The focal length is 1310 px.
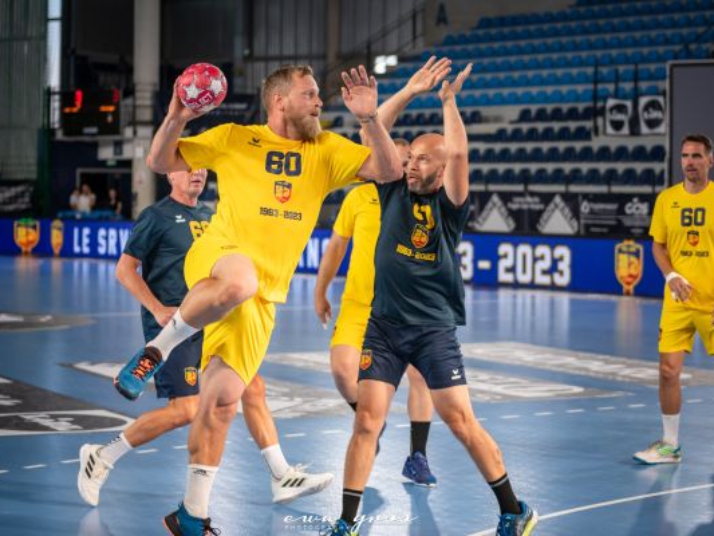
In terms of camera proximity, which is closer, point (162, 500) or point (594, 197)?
point (162, 500)

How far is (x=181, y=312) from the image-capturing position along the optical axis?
6.17m

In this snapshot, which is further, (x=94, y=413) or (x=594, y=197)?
(x=594, y=197)

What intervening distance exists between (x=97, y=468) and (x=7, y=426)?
97.8 inches

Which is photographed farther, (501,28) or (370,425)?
(501,28)

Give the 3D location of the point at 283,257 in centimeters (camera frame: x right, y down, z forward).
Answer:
(-35, -5, 628)

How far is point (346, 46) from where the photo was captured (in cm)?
3928

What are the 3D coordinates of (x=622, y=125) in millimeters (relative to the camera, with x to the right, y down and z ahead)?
(5407, -2908, 26666)

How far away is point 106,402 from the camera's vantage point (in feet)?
35.3

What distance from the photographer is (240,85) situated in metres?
41.6

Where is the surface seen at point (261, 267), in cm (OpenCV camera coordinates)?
(-45, 0, 621)

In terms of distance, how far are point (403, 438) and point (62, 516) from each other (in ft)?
10.3

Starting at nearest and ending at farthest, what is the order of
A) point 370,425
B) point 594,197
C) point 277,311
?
point 370,425 → point 277,311 → point 594,197

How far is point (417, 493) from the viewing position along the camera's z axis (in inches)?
304

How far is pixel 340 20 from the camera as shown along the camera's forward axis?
39.3 meters

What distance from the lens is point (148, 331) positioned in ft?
25.0

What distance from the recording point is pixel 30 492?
7562mm

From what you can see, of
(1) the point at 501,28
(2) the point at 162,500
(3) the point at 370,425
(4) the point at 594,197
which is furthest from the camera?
(1) the point at 501,28

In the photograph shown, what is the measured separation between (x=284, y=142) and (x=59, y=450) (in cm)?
348

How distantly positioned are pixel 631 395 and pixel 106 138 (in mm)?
27112

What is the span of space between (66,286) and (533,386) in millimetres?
12632

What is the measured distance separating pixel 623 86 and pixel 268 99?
75.7 feet

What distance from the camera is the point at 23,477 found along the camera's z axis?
26.0 ft
